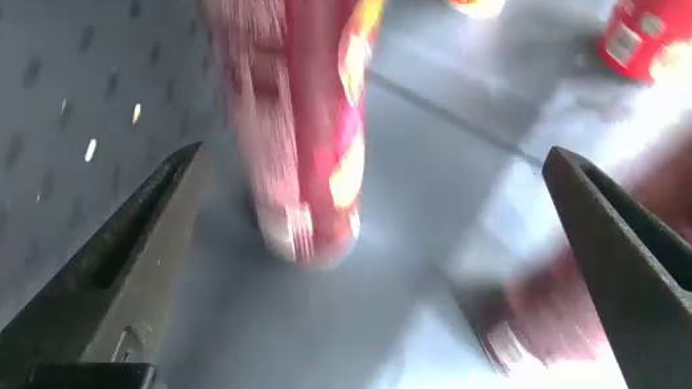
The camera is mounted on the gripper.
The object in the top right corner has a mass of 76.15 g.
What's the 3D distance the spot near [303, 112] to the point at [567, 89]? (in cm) Around 31.0 cm
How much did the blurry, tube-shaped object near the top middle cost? Can't tell from the photo.
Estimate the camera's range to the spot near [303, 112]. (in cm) Around 16.3 cm
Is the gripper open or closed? It is open.
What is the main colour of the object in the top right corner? The object in the top right corner is mainly red.
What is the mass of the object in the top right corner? Its mass is 76.15 g.
